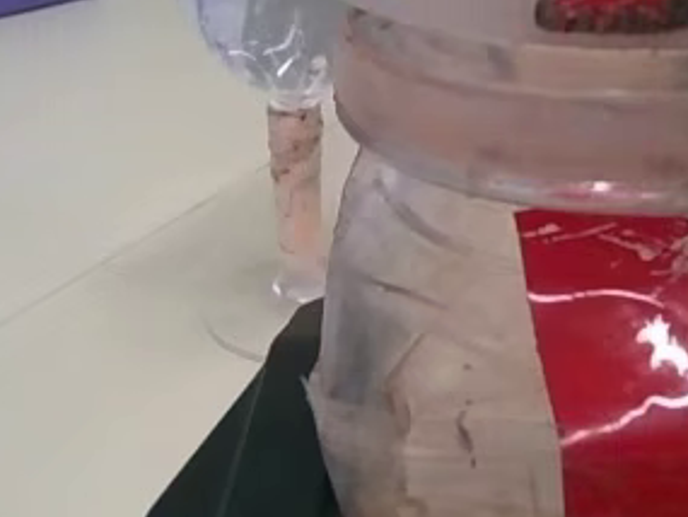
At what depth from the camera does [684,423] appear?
55mm

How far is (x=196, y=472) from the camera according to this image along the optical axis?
0.230ft

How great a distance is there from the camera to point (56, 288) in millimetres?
359

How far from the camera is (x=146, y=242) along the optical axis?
386 mm

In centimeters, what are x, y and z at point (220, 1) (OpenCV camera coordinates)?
(-3.3, -7.0, 26.5)

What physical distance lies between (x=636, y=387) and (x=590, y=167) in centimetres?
1.4

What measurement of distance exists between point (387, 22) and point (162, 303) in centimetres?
29.7

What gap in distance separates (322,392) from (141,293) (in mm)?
295

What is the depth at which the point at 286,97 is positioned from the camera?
0.29 meters

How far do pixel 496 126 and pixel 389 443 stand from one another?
21 millimetres

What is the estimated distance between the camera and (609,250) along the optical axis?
59 mm

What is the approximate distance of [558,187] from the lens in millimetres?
59

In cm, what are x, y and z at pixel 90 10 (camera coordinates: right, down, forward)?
(-16.7, -16.6, 66.0)

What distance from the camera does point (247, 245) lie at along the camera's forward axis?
1.260 ft

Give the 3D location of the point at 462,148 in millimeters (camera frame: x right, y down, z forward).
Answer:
(8, -7, 60)

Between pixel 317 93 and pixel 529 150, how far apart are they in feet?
0.78

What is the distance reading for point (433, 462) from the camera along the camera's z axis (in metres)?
0.06
